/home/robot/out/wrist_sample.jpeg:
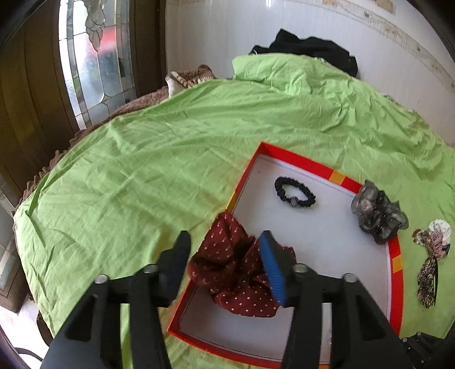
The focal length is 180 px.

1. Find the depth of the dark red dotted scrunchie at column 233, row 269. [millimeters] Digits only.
125
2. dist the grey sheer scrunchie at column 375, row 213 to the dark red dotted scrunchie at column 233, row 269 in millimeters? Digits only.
212
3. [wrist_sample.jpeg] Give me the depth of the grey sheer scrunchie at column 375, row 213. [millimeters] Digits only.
177
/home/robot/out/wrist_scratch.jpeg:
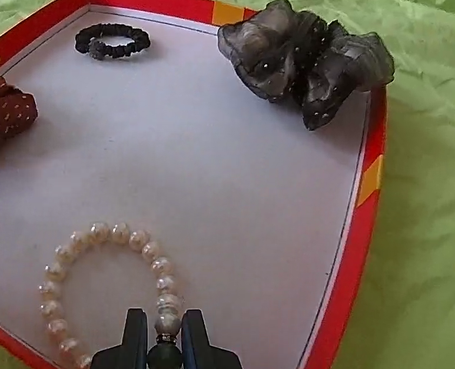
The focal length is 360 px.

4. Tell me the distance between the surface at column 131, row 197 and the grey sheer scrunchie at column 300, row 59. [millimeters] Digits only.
124
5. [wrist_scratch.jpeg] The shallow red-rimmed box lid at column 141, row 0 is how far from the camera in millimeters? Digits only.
281
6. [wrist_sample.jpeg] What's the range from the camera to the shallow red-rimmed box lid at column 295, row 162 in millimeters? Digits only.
258
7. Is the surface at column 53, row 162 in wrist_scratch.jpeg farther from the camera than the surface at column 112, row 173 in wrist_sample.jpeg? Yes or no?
no
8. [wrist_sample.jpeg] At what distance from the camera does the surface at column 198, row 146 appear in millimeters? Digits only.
266
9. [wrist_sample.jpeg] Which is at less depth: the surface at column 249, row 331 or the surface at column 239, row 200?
surface at column 249, row 331
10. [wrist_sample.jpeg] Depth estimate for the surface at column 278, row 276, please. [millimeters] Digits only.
75
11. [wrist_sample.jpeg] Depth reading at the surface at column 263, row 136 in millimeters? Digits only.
325
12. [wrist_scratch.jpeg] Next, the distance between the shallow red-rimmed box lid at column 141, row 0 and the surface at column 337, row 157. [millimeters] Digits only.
212
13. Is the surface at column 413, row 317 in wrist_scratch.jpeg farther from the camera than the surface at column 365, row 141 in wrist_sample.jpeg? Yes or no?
no
